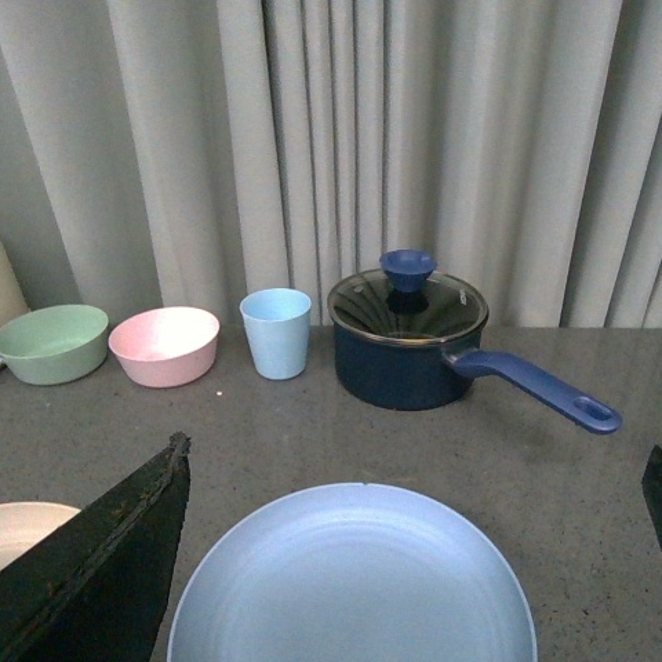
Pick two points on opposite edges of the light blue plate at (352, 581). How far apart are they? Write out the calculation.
Real size ≈ 21.1 cm
Edges: (195, 572), (512, 572)
Apparent size = 512 − 195 = 317 px
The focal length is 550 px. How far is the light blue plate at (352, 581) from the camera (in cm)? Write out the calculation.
Distance from the camera = focal length × real size ÷ apparent size = 550 × 21.1 ÷ 317 = 36.6 cm
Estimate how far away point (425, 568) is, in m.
0.40
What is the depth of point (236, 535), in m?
0.39
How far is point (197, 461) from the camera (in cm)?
50.7
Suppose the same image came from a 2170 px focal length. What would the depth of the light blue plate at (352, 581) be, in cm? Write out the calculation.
Distance from the camera = focal length × real size ÷ apparent size = 2170 × 21.1 ÷ 317 = 144.4 cm
